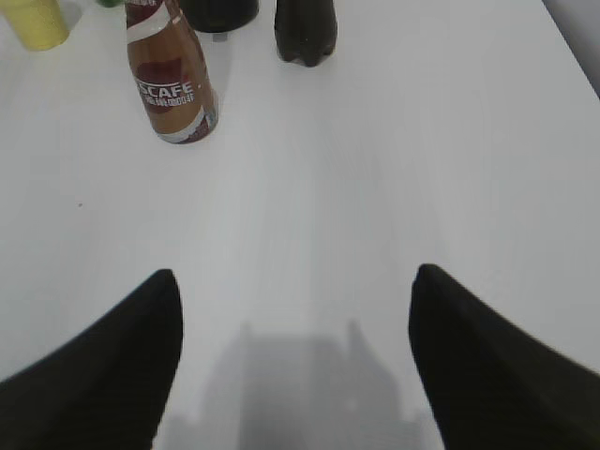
If a grasp were aimed at the exact centre of this view, on which side of the gripper would the cup be, right or left?
1: left
2: right
1

Suppose this picture is shown in an ordinary, unmirrored preview. Does the cola bottle at (305, 22) appear on the right or left side of the cup?
1: left
2: right
2

